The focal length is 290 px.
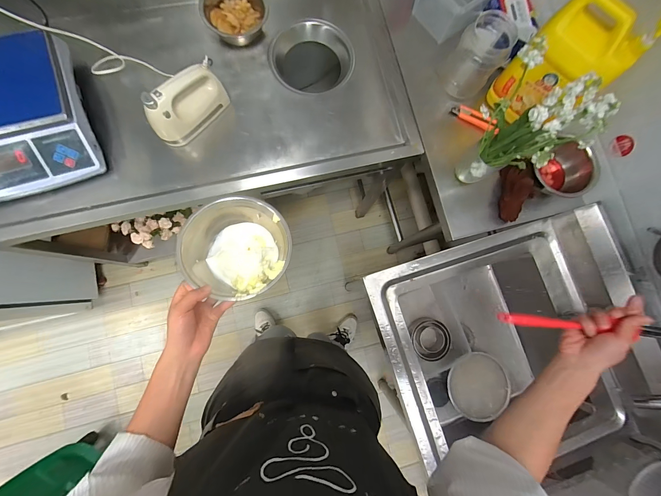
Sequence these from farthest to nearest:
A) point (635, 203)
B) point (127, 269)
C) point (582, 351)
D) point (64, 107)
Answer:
point (127, 269), point (635, 203), point (64, 107), point (582, 351)

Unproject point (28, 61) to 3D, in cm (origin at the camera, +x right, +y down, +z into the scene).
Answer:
(-65.5, -40.5, 62.0)

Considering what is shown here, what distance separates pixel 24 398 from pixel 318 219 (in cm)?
154.1

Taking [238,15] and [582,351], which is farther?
[238,15]

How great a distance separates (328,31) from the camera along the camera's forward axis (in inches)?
30.81

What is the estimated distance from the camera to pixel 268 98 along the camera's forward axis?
78.7 cm

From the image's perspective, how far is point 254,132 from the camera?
776 mm

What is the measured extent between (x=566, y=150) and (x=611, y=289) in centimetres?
36.3

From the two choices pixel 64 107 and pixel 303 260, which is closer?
pixel 64 107

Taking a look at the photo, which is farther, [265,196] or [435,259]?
[265,196]

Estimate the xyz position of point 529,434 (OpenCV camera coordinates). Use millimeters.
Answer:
(290, 271, 416)

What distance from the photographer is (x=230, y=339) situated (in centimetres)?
138.3

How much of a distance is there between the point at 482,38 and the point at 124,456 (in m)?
1.081

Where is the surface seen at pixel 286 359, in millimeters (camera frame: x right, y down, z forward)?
(-82, 207, 533)

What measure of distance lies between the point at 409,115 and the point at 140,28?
775mm

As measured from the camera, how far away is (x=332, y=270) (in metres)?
1.491

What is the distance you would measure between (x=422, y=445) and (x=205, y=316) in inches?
23.21

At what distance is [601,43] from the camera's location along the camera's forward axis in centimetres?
58.2

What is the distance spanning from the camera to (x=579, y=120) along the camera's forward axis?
56.3 centimetres

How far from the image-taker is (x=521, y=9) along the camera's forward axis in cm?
78.6

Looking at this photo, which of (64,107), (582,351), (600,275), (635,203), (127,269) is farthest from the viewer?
(127,269)

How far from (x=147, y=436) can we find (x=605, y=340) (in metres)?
0.669

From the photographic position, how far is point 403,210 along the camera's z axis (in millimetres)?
1560
